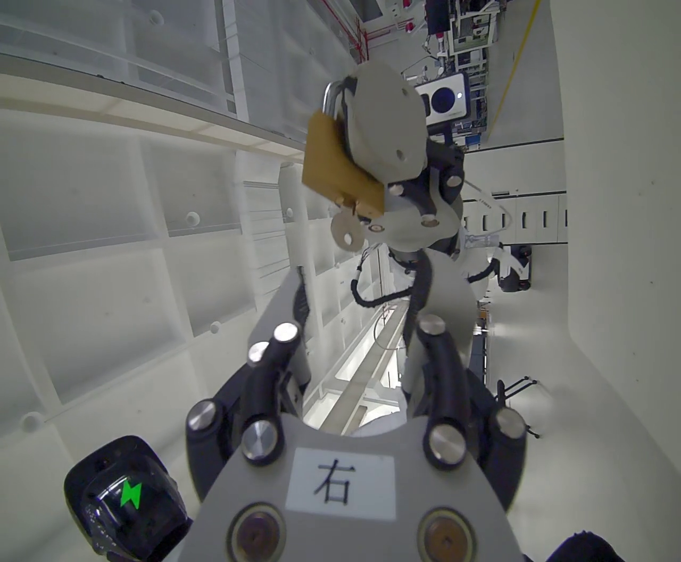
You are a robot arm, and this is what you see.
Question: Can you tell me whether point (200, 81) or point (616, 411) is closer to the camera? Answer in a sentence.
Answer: In this photo, of point (200, 81) and point (616, 411), the one closer to the camera is point (616, 411).

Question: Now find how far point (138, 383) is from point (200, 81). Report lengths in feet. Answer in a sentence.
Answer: The estimated distance from point (138, 383) to point (200, 81) is 10.7ft.

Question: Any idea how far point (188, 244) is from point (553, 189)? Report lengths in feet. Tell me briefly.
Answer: Straight-line distance, point (188, 244) to point (553, 189): 11.1ft.

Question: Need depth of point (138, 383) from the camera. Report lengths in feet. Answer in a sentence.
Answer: In this image, the depth of point (138, 383) is roughly 7.3ft.

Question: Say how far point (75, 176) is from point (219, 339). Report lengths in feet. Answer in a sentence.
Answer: The real-world distance between point (75, 176) and point (219, 339) is approximately 6.8ft.

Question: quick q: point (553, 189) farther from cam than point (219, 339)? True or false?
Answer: false

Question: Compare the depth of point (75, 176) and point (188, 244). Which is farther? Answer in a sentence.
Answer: As for point (75, 176) and point (188, 244), the farther away is point (188, 244).

